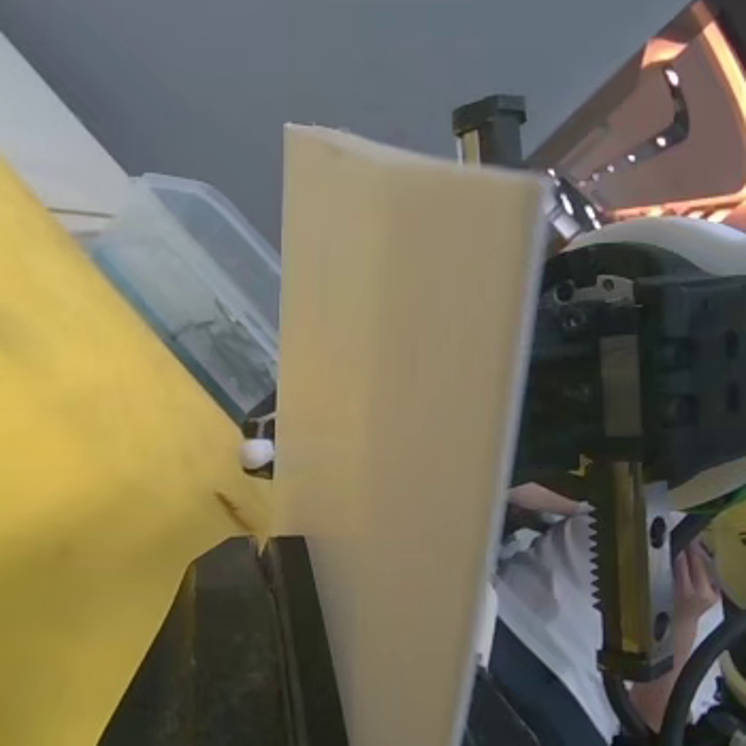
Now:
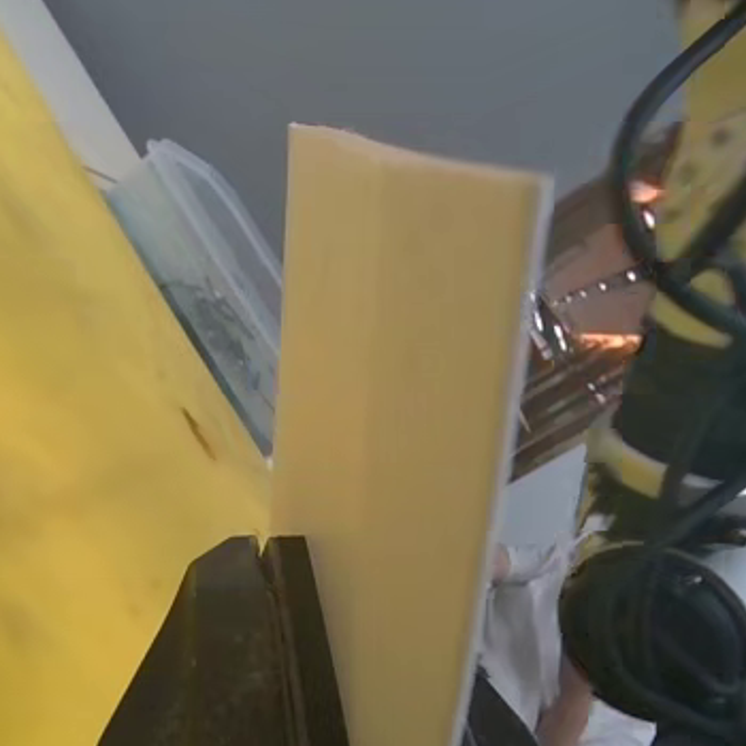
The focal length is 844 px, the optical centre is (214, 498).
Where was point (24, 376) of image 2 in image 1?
[29, 554]
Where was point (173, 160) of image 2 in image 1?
[160, 191]
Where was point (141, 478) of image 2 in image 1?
hidden
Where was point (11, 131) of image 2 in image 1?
out of view
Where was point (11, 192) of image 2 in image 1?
out of view
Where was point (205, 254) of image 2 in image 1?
[212, 293]
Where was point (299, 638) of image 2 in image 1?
on the gripper
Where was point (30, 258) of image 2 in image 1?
[18, 384]
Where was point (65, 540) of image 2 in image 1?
out of view
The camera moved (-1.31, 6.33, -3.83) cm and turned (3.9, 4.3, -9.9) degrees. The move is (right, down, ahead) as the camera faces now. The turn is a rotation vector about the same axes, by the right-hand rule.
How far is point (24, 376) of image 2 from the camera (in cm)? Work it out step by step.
In image 1: (29, 554)
Lens distortion: small
Without the rotation = (29, 554) rotated by (-3.9, -4.3, 9.9) degrees = (-52, 574)
Parallax in y = 574 - 376 = 198 px
Pixels from centre = 574 - 498 = 76 px
Depth = (focal length × move down - pixels from centre × move ahead) / parallax = (844 × 6.33 - 76 × (-3.83)) / 198 = (5342.52 - (-291.08)) / 198 = 5633.6 / 198 = 28.5 cm
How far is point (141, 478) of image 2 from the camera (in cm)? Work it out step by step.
In image 1: hidden, so can't triangulate
Estimated depth ≈ 31.4 cm
